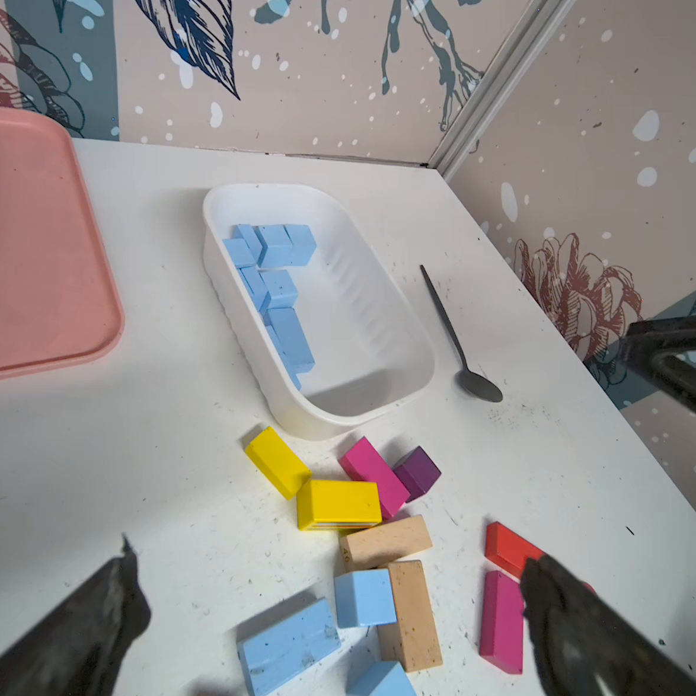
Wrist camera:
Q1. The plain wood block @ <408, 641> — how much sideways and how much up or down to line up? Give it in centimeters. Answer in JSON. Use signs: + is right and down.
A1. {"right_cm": 5.3, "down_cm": 19.2}

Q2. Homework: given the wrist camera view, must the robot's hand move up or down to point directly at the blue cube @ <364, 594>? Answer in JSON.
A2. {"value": "down"}

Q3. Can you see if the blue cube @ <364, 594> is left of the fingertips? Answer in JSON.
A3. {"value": false}

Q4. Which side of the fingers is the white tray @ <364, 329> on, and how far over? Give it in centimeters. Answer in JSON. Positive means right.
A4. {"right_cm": 4.0}

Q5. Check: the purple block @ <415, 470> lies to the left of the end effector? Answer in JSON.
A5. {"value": false}

